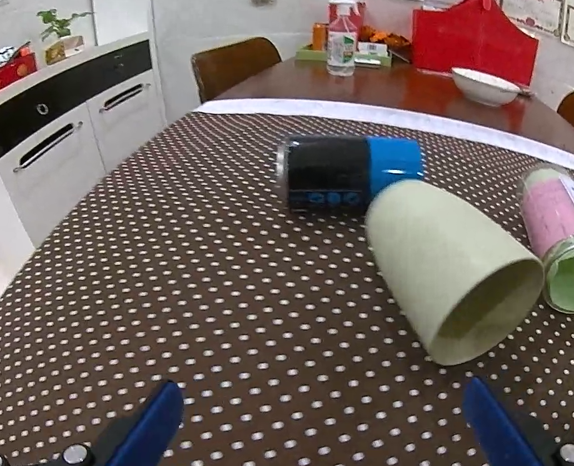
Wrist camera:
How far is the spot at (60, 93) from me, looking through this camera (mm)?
910
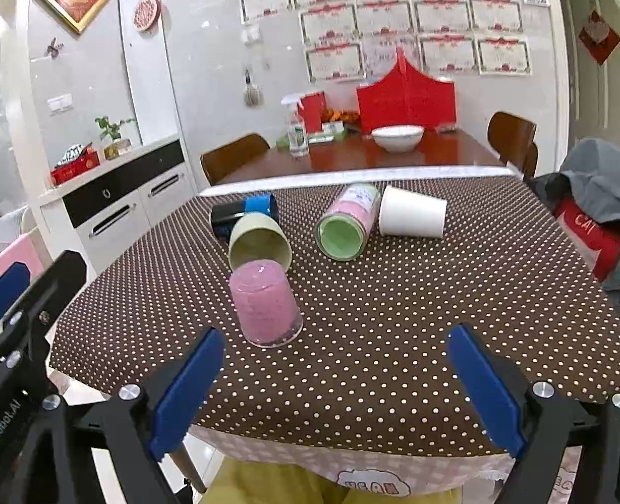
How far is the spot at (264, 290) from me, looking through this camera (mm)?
280
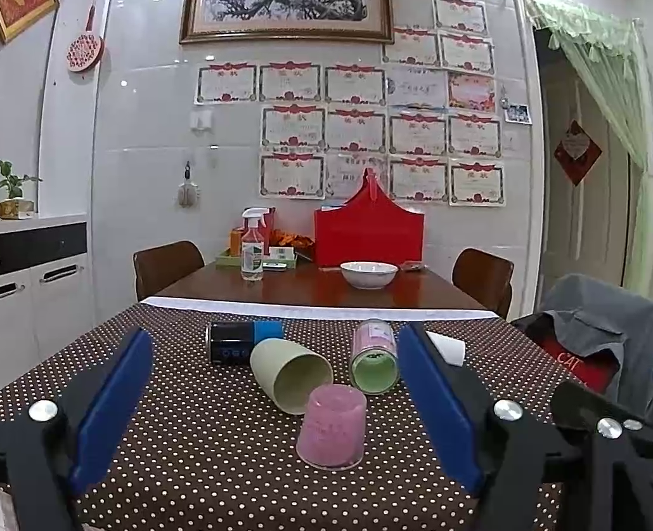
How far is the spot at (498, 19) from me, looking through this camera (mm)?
1493
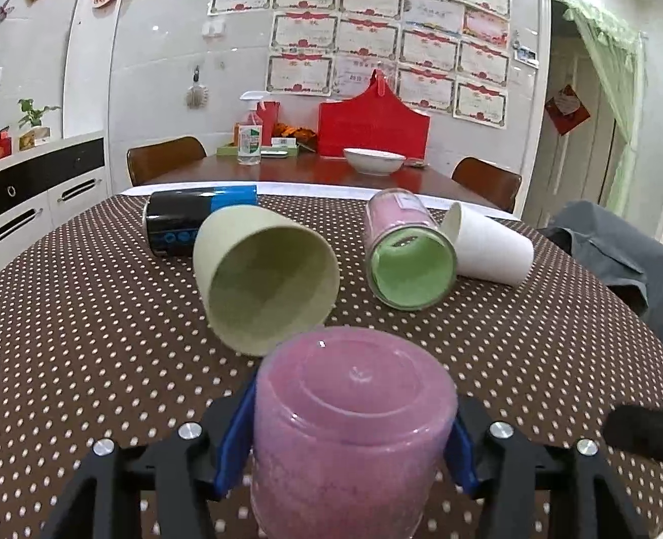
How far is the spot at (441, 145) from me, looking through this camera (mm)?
1279
